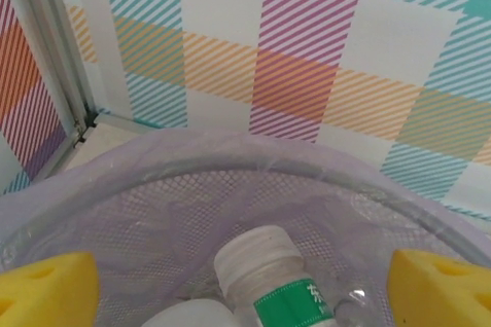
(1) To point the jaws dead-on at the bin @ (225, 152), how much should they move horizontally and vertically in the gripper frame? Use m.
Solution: Left by 0.007 m, then down by 0.028 m.
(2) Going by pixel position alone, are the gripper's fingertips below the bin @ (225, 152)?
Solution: Yes.
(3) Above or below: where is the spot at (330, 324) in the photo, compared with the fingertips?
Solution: Below.
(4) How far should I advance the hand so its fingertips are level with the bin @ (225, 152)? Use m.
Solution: 0.101 m.
